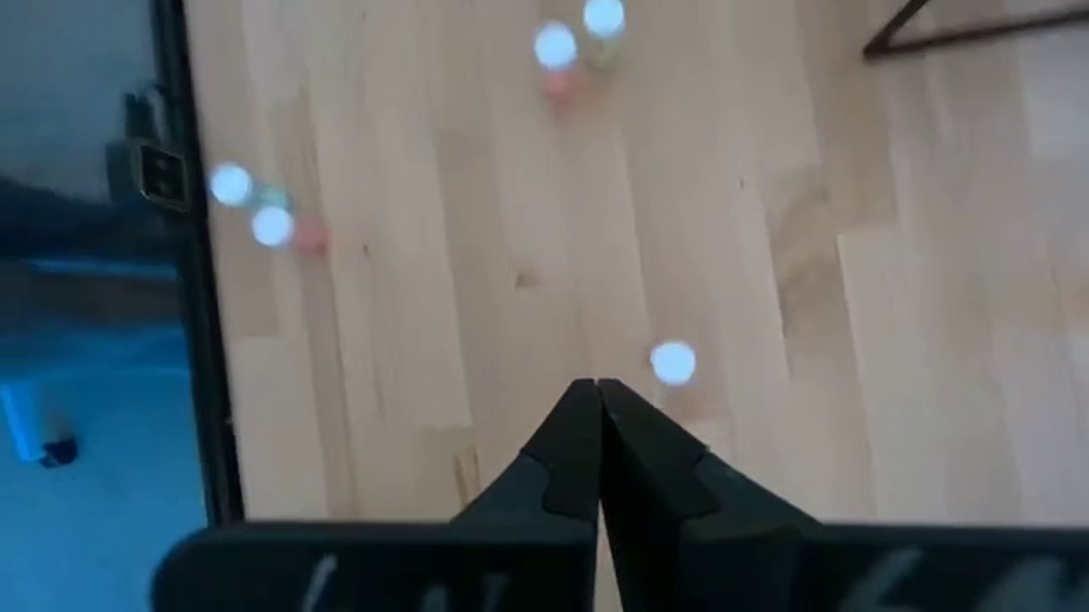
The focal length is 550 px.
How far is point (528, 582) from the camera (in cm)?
3.5
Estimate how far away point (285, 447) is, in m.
0.424
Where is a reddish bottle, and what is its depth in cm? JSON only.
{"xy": [674, 361], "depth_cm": 34.1}
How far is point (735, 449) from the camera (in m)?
0.393
